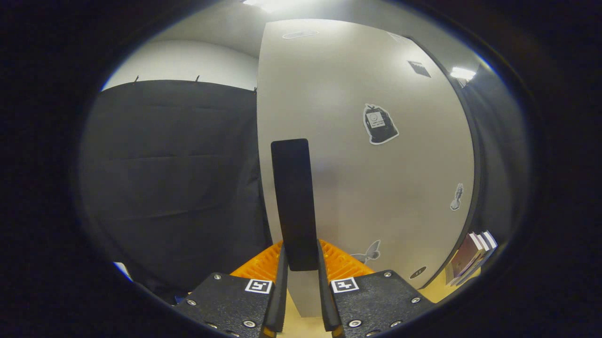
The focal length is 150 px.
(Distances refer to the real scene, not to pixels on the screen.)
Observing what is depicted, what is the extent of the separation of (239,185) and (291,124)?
94.9 cm

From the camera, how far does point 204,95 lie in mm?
811

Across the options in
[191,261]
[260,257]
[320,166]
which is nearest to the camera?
[260,257]

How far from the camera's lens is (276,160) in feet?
0.369

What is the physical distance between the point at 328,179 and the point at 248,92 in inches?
54.90

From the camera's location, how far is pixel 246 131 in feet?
3.542

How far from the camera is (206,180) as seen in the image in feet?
2.701

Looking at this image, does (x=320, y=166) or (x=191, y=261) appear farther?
(x=191, y=261)

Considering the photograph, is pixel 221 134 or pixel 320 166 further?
pixel 221 134

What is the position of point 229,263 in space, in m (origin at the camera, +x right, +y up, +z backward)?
(-0.533, -0.709, -0.815)

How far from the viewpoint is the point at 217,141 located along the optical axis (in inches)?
35.40

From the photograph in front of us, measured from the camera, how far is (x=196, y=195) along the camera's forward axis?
0.763 m

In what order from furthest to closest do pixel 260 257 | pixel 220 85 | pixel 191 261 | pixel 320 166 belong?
pixel 220 85 > pixel 191 261 > pixel 320 166 > pixel 260 257

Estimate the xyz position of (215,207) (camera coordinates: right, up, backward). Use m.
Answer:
(-0.574, -0.238, -0.844)

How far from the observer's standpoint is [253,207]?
1.022m

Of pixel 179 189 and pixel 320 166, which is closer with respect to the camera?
pixel 320 166

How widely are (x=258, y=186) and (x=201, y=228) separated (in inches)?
21.10

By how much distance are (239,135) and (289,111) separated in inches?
40.28

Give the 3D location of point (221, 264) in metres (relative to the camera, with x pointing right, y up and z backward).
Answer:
(-0.584, -0.709, -0.771)

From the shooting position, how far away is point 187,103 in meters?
0.708

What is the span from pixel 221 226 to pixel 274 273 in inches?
38.38

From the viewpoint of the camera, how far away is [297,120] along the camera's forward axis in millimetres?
156

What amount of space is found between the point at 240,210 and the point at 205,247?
1.319 ft
